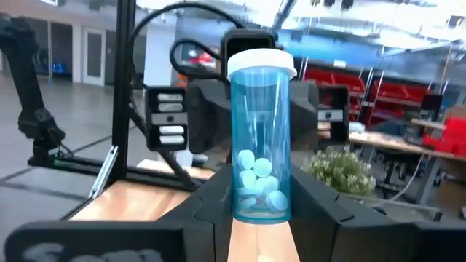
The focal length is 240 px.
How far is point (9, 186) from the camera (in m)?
2.014
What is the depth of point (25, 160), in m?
2.457
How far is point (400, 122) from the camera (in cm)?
316.7
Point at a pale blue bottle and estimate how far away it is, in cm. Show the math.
Pixel: (261, 68)
Opposite edges: (261, 49), (261, 223)
Size in pixels = 223 - 49 = 174 px
True size ~ 6.2 cm
Depth = focal length * true size / size in pixels = 240 * 6.2 / 174 = 8.6 cm
